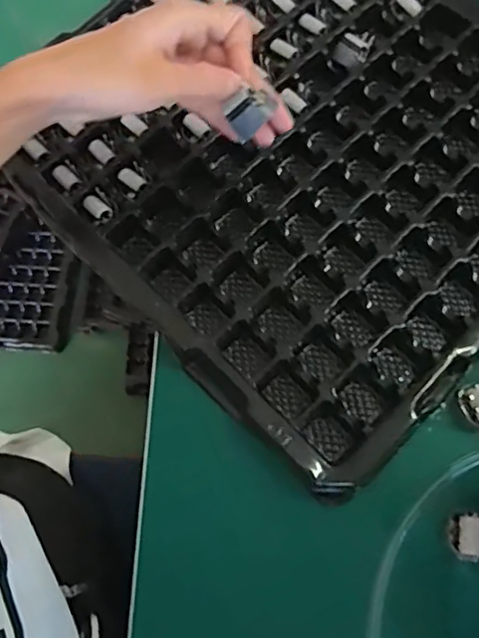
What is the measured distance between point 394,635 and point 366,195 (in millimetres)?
277

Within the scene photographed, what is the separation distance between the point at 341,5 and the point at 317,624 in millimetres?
462

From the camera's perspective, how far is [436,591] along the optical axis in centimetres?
36.9

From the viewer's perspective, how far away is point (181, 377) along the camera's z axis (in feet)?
1.369

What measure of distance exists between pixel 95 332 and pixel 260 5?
81.6 cm

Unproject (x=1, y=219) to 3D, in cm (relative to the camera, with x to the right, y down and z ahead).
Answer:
(-50.4, -21.3, 124.9)

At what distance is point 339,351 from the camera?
1.267 ft

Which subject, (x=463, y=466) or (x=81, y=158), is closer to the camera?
(x=463, y=466)

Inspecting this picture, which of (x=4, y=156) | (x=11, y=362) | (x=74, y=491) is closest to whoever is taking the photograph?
(x=4, y=156)

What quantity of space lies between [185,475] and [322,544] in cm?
10.5

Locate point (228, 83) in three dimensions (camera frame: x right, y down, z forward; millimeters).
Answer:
(-6, -127, 314)

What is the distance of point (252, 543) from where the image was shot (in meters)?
0.424

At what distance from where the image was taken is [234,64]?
0.322 metres

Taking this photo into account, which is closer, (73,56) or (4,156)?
(73,56)

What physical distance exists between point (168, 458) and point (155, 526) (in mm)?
47

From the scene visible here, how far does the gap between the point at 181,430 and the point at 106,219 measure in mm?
160

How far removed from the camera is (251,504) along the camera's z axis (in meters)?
0.430

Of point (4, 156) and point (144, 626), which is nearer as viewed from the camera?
point (4, 156)

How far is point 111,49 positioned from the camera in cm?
31.2

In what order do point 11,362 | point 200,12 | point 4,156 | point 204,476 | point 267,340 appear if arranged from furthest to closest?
point 11,362
point 204,476
point 267,340
point 4,156
point 200,12

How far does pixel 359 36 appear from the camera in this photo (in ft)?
1.504

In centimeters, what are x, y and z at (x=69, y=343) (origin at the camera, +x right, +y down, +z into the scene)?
(-33.8, 4.7, 118.6)

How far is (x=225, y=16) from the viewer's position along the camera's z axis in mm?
317
